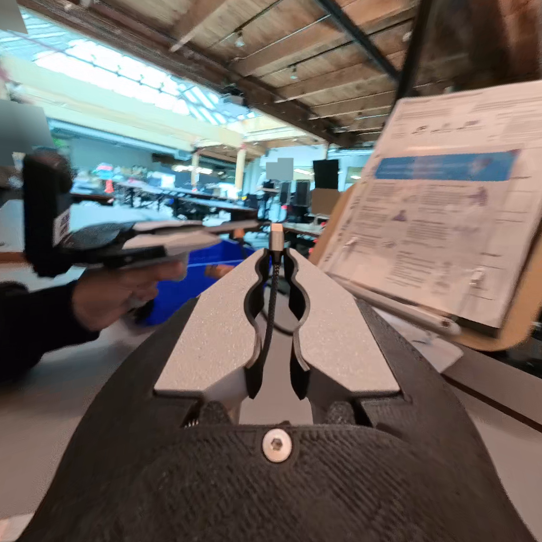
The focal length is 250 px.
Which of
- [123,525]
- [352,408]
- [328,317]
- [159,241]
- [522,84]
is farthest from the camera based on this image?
[522,84]

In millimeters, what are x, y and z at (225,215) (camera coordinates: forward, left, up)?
(4796, 857, 1060)

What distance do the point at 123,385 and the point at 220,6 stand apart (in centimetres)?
464.2

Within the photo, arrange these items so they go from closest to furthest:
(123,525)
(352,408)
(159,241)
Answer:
(123,525), (352,408), (159,241)

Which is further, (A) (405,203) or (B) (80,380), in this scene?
(A) (405,203)

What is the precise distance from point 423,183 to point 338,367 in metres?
0.477

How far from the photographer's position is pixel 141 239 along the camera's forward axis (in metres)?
0.274

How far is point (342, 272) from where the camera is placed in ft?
1.481

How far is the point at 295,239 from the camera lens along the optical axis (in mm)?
2406

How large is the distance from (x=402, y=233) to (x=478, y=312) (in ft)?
0.531

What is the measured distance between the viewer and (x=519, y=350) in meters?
1.989

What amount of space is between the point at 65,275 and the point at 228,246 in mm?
370

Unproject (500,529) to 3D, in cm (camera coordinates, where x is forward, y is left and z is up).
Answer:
(4.1, -3.9, -4.4)

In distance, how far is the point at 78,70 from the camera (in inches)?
189.17

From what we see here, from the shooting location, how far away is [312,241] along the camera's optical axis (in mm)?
2266

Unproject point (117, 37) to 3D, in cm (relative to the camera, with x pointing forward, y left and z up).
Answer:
(402.7, 241.5, 371.1)

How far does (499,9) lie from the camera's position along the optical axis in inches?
86.74

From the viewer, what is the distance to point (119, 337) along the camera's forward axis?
377mm

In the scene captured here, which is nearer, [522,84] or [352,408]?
[352,408]

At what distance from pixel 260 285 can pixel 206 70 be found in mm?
6359

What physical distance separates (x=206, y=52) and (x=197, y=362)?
6411mm

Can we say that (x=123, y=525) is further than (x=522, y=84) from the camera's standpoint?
No

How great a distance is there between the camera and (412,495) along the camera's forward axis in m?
0.042
